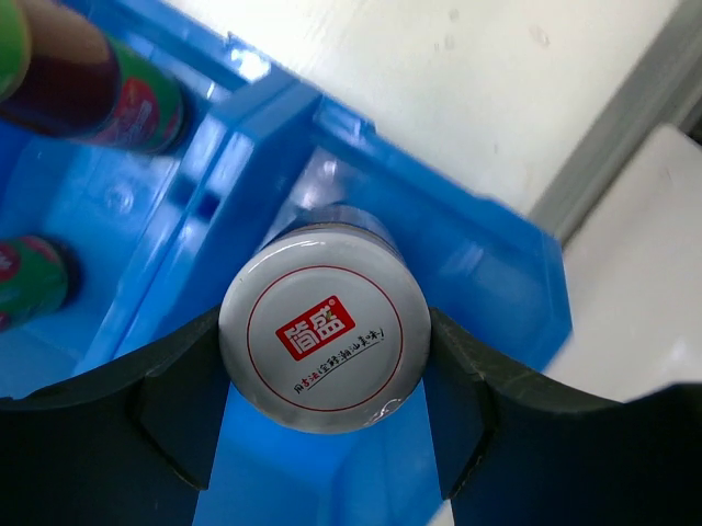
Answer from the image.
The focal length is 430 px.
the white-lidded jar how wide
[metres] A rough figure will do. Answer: 0.06
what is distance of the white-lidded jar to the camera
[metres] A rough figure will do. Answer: 0.12
